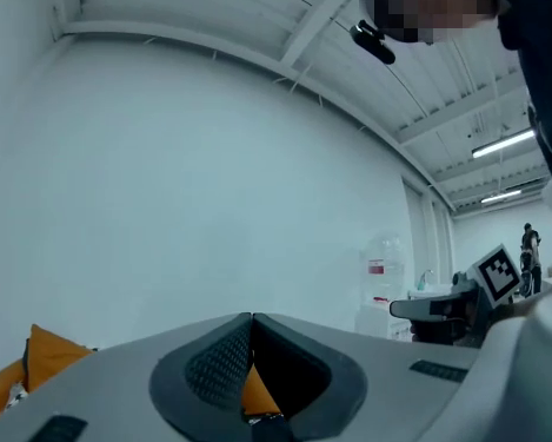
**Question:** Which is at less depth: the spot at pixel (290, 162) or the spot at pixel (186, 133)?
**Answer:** the spot at pixel (186, 133)

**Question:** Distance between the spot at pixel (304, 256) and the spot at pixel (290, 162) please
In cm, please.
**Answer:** ~63.7 cm

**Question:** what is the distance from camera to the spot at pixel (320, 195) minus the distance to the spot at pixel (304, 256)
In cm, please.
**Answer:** ~19.2 cm

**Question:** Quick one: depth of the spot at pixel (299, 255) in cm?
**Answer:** ~106.8 cm

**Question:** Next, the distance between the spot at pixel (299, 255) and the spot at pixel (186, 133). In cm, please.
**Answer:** ~96.8 cm

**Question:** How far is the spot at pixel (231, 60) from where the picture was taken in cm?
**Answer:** ~117.1 cm

